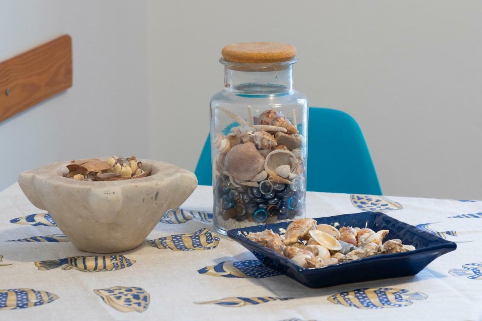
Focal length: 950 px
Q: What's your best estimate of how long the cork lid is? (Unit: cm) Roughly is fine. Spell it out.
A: Eleven centimetres
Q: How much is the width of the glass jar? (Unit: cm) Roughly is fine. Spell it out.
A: Fourteen centimetres
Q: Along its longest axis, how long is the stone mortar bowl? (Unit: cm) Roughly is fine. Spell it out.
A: Twenty-two centimetres
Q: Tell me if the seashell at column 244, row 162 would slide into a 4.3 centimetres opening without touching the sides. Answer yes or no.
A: No
